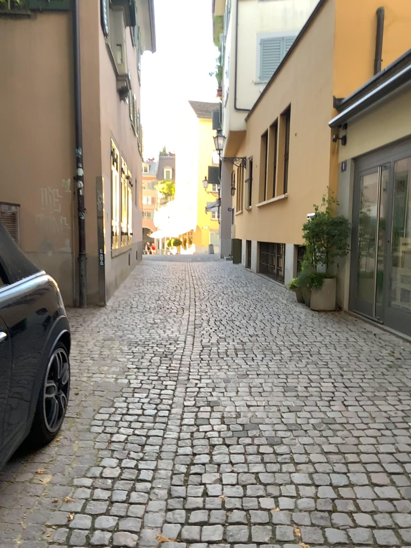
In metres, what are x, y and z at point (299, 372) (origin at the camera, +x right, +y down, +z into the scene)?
(0.85, 0.94, 4.09)

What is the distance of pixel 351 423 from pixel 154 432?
128cm

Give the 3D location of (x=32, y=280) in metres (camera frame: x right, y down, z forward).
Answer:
(-0.89, 0.06, 2.35)

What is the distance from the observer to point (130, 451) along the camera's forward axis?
266 cm

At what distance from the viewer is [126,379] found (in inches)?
155

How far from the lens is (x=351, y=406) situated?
10.7 feet

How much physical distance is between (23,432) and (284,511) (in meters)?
1.27

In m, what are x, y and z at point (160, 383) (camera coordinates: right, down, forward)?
(-0.37, 0.98, 3.87)

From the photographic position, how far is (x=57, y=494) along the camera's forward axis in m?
2.22

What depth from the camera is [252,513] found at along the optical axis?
210cm

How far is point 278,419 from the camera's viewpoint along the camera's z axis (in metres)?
3.08

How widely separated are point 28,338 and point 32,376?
0.19 meters

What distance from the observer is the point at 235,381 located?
12.8ft

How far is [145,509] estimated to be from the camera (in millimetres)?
2135

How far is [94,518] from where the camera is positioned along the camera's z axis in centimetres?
206

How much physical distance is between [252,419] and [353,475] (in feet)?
2.82
